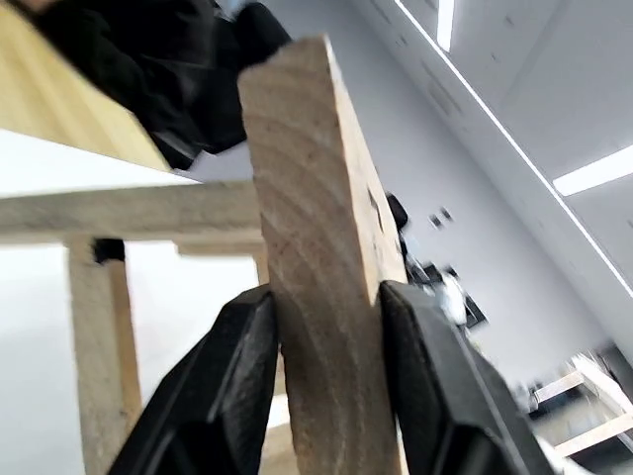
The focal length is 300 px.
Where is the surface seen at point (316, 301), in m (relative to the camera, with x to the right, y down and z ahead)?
(-0.002, 0.012, 0.082)

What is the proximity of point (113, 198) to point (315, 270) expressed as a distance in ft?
0.311

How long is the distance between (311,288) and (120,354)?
0.098 m

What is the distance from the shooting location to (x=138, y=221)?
11.9cm

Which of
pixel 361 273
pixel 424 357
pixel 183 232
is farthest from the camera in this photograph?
pixel 183 232

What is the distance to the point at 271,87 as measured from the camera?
89mm

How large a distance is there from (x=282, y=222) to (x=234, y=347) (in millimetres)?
38

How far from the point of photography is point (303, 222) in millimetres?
85

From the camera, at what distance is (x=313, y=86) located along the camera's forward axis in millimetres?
86

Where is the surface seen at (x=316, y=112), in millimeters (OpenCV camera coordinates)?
(-2, -42, 86)

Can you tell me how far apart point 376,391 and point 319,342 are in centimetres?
1.9

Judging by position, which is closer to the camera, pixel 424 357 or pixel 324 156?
pixel 424 357

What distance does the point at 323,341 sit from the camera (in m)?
0.081

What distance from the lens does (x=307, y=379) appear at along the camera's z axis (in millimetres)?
83

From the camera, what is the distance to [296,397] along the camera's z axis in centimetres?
8.4

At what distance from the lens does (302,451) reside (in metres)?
0.084

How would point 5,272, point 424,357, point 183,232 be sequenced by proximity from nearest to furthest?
point 424,357, point 183,232, point 5,272

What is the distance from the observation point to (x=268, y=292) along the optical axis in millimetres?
85

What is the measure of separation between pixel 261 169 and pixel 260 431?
0.070 metres

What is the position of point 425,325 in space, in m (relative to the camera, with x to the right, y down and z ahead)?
(0.022, 0.014, 0.065)

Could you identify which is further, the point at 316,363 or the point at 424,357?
the point at 316,363

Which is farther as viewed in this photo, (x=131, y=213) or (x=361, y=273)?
(x=131, y=213)
